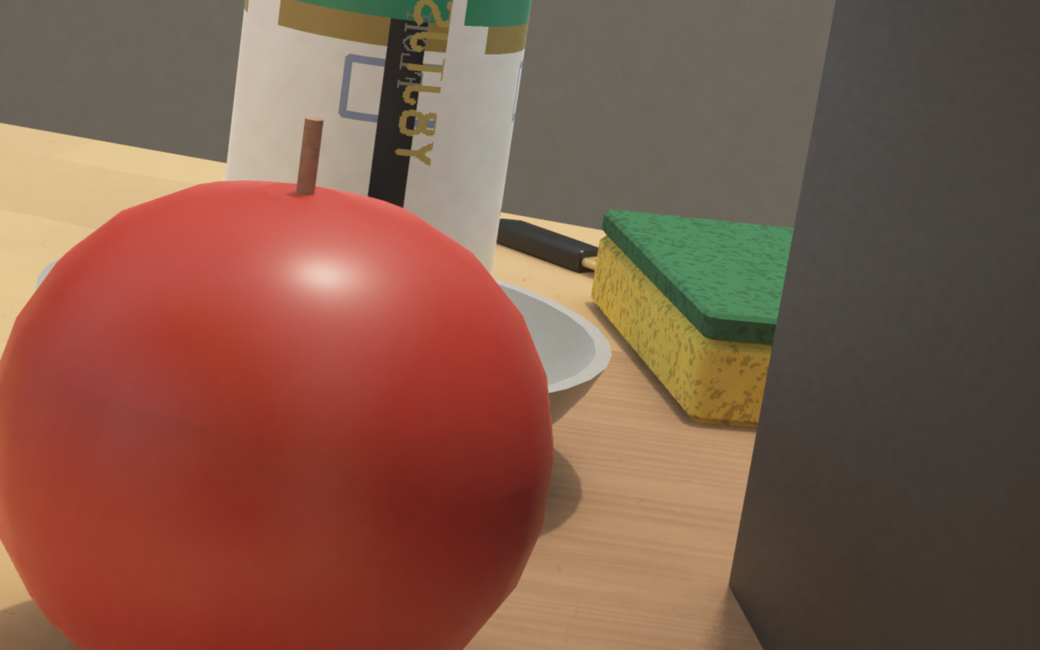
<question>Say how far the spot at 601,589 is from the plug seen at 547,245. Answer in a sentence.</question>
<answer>The direct distance between the spot at 601,589 and the plug seen at 547,245 works out to 23.8 centimeters.</answer>
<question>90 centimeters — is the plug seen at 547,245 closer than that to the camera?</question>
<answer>Yes.</answer>
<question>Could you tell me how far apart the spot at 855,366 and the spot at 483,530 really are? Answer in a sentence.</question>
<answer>From the spot at 855,366 to the spot at 483,530 it is 7.0 centimeters.</answer>
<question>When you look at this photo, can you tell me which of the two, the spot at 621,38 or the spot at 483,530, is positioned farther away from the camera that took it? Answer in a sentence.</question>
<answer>Between the spot at 483,530 and the spot at 621,38, the one that lies farther from the camera is the spot at 621,38.</answer>
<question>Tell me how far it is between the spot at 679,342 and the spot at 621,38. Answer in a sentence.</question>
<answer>The straight-line distance between the spot at 679,342 and the spot at 621,38 is 235.7 centimeters.</answer>
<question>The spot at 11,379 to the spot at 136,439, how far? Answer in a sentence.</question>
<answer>The Euclidean distance from the spot at 11,379 to the spot at 136,439 measures 2.6 centimeters.</answer>
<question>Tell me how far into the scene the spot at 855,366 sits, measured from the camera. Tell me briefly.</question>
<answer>The spot at 855,366 sits 31.1 centimeters from the camera.</answer>
